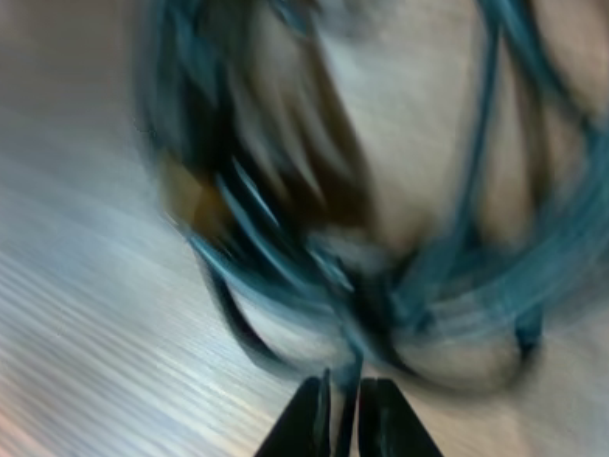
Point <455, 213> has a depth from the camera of 12.8 centimetres.
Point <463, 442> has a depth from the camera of 14.6 centimetres.
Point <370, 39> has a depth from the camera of 12.7 centimetres.
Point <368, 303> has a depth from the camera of 14.7 centimetres.
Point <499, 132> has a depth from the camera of 11.8 centimetres.
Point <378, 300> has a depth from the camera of 14.6 centimetres.
